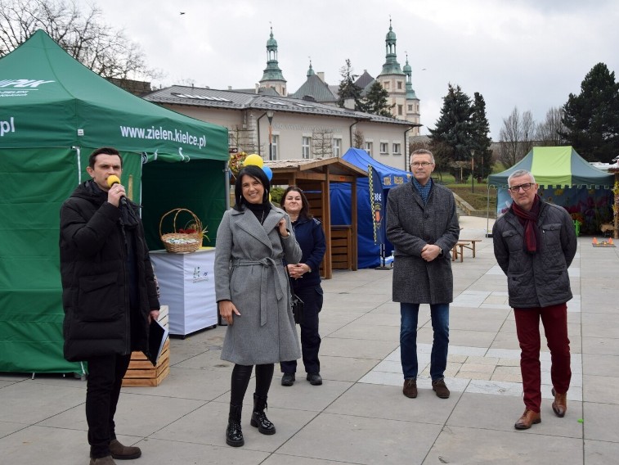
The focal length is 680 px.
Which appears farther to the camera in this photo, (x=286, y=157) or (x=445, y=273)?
(x=286, y=157)

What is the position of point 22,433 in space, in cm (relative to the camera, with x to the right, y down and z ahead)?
(-196, 137, 467)

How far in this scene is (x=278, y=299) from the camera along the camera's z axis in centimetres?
433

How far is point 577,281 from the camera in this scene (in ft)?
42.2

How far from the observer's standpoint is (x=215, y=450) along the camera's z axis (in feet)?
14.0

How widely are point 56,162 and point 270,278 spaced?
2.71m

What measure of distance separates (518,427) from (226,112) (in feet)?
135

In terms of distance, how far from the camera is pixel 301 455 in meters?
4.17

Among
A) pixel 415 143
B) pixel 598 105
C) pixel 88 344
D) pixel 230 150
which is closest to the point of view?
pixel 88 344

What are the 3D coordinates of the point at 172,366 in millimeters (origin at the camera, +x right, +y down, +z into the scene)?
(-1317, 1290, 6580)

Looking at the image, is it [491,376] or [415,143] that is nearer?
[491,376]

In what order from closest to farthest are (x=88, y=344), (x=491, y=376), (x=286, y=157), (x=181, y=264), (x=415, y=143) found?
(x=88, y=344) < (x=491, y=376) < (x=181, y=264) < (x=286, y=157) < (x=415, y=143)

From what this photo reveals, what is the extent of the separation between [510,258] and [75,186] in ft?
12.3

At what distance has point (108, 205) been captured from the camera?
3.76 m

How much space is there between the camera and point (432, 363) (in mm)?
5412

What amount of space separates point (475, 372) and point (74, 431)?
3415 mm

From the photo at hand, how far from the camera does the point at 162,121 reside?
7.22 meters

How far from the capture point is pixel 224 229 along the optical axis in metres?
4.38

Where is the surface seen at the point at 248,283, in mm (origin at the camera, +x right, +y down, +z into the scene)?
(-380, 321, 4281)

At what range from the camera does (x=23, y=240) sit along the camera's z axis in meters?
6.12

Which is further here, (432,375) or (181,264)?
(181,264)

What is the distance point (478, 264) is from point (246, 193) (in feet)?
42.7

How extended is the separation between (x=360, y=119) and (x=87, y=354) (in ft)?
170
